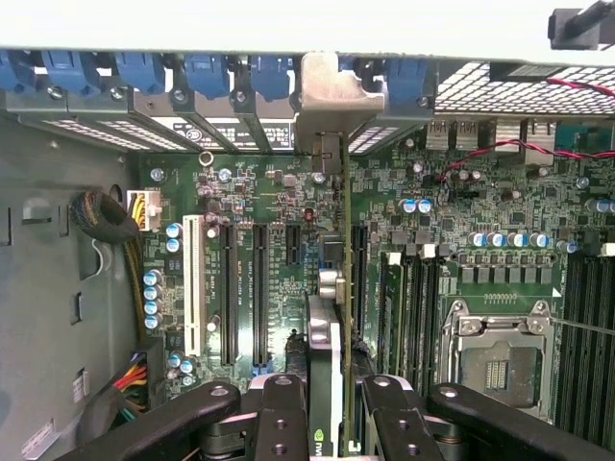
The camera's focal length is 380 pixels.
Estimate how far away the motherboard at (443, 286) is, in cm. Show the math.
True span: about 30.2 cm
Edge pixels: (145, 258), (607, 302)
Span in pixels = sqrt((607 - 145)^2 + (302 - 258)^2) = 464 px
Depth = focal length * true span / span in pixels = 380 * 30.2 / 464 = 24.7 cm
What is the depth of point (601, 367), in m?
0.25
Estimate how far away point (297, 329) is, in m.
0.24
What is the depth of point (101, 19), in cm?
8.3
